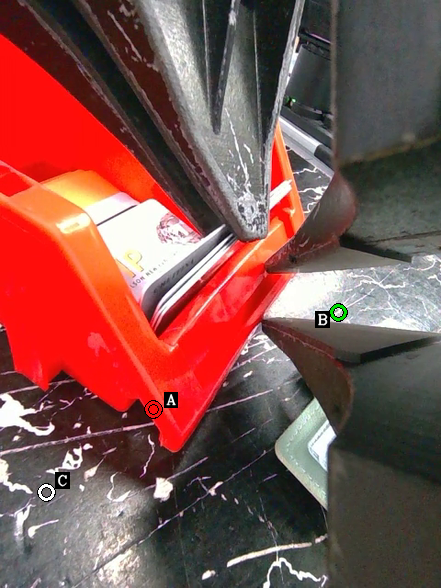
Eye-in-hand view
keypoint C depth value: 10 cm.
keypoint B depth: 20 cm.
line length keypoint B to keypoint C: 16 cm.
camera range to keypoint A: 9 cm.
